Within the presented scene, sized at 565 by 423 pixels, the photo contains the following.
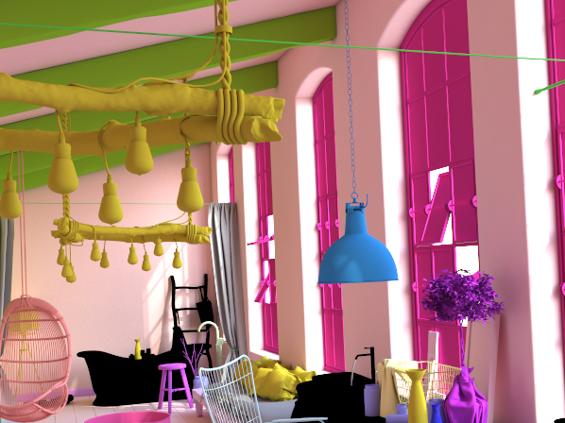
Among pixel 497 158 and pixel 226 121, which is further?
pixel 497 158

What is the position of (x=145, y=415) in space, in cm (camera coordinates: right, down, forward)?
(-151, 226, 931)

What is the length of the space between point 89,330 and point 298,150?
5.60 meters

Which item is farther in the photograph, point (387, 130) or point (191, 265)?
point (191, 265)

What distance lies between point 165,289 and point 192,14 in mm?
7326

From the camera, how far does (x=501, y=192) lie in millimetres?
4802

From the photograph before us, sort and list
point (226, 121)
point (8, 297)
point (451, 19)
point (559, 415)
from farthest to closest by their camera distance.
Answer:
point (8, 297), point (451, 19), point (559, 415), point (226, 121)

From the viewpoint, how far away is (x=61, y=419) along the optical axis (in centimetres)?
1074

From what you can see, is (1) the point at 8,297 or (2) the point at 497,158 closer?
(2) the point at 497,158

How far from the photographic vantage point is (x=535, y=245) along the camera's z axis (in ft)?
15.0

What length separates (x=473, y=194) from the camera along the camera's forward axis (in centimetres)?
554

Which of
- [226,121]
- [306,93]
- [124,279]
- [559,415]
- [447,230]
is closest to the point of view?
[226,121]

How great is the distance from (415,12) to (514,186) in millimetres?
2134

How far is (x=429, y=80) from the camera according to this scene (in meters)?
6.20

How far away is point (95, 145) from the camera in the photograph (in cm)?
365

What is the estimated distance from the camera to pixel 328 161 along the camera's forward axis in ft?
28.0

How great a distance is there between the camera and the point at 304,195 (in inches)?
347

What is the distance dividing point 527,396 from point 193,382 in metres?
8.04

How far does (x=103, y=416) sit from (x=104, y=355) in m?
3.20

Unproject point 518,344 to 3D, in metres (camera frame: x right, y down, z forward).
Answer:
(1.33, 0.75, 4.65)

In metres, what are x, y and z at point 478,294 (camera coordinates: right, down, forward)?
(1.10, 0.46, 4.61)

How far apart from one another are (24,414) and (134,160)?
253 inches

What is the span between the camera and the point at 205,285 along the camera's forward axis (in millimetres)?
13253
